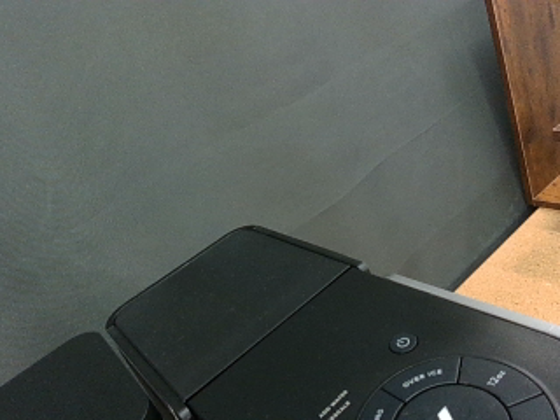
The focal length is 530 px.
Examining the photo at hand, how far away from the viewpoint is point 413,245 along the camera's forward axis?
70.6 centimetres

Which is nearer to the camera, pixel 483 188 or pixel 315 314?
pixel 315 314

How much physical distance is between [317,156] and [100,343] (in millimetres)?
364

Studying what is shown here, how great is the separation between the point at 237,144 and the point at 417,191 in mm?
273

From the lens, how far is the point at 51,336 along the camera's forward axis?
458 mm

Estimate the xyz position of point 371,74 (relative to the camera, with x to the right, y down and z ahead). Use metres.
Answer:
(0.103, -0.168, 0.667)

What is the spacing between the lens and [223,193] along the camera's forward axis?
0.555 meters

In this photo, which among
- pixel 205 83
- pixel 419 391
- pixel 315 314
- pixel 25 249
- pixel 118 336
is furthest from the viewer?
pixel 205 83

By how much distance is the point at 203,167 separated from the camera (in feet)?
1.778

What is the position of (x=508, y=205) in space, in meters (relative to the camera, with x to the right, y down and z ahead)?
(0.328, -0.006, 0.806)

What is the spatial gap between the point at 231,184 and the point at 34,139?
7.56 inches

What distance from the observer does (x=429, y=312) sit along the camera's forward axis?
9.14 inches

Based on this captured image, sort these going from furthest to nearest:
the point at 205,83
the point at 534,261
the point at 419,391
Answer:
the point at 534,261, the point at 205,83, the point at 419,391

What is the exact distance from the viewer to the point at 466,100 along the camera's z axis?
0.758m

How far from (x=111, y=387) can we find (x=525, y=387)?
195 mm

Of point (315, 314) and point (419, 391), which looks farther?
point (315, 314)

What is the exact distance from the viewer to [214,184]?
1.799 feet

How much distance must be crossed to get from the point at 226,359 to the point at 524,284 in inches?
20.91

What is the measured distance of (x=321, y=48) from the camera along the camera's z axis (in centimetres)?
62.0

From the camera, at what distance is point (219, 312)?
0.974ft

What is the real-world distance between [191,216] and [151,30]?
18.0cm

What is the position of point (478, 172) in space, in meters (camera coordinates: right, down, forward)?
(0.272, -0.053, 0.772)

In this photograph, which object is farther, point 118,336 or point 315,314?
point 118,336
